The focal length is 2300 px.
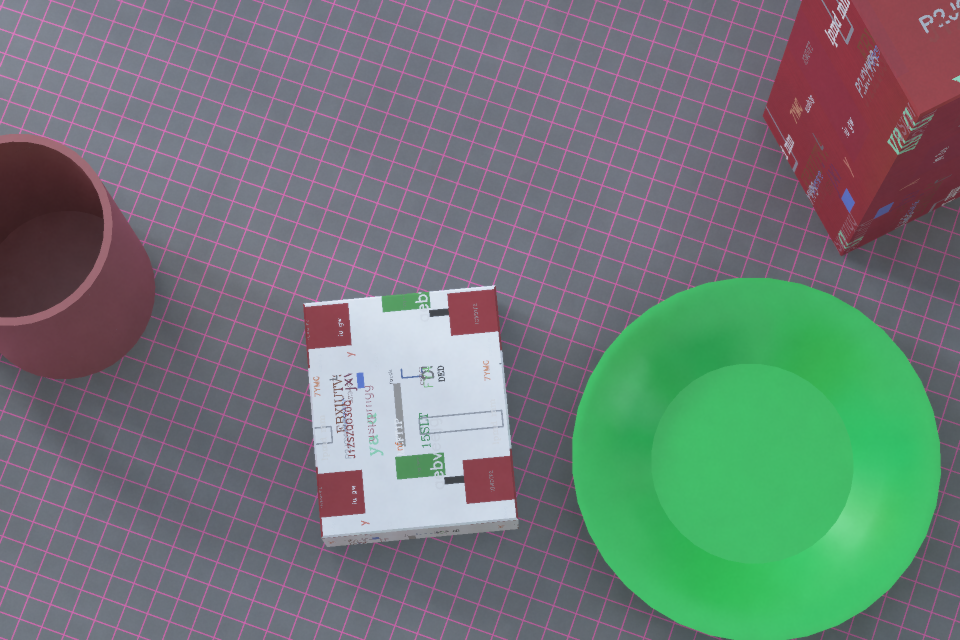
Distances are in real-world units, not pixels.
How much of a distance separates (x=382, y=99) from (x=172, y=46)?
0.090 m

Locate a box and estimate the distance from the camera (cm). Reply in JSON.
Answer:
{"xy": [410, 416], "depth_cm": 88.5}

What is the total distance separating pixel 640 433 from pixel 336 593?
0.442 ft

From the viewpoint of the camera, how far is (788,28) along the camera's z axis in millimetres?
948

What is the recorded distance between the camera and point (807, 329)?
35.70 inches

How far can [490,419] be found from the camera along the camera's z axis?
885 millimetres

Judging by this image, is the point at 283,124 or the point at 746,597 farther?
the point at 283,124

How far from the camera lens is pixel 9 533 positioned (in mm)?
908

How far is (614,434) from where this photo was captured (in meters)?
0.899

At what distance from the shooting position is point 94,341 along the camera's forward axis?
87.9cm

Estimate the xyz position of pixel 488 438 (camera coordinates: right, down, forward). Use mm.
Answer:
(3, 45, 883)

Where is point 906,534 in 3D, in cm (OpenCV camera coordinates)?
(16.4, 8.2, 88.4)

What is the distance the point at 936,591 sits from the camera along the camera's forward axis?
0.897m

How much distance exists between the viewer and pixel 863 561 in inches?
34.88

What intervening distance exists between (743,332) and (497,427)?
0.352 feet

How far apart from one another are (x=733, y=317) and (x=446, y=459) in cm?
12.8

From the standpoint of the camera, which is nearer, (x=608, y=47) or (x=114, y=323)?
(x=114, y=323)
